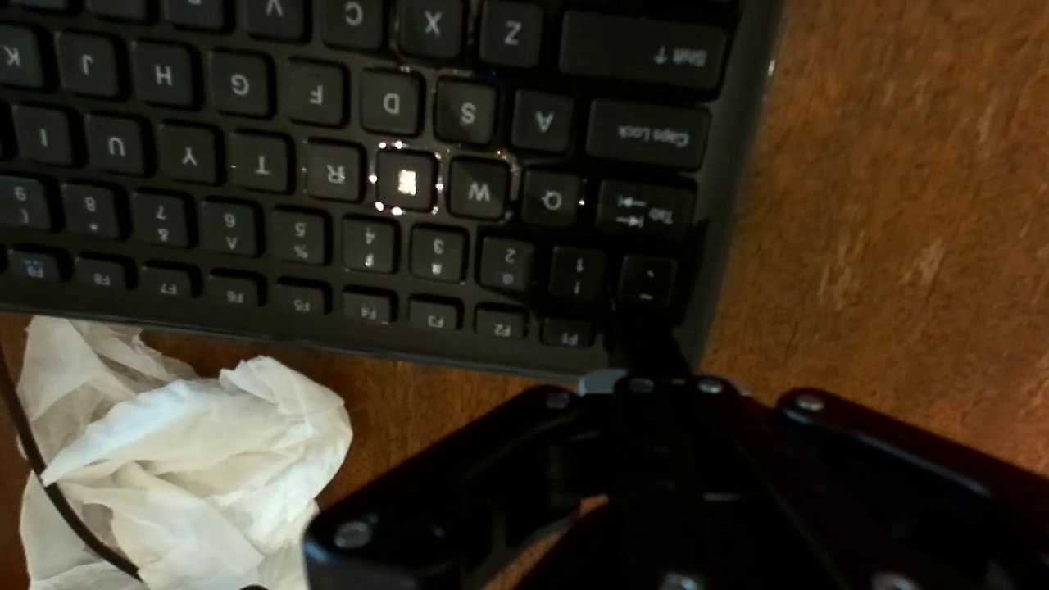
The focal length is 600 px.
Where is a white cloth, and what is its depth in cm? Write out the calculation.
Pixel: (194, 461)
Edges: (43, 453), (346, 453)
Span in pixels = 346 - 43 = 303 px
Real span ≈ 10.9 cm
Depth = focal length * real span / span in pixels = 600 * 10.9 / 303 = 21.6 cm
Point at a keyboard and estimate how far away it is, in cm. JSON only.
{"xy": [383, 179], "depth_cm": 15.4}
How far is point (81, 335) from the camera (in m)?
0.197
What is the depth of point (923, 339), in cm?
19.0
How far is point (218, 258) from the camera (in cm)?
16.8
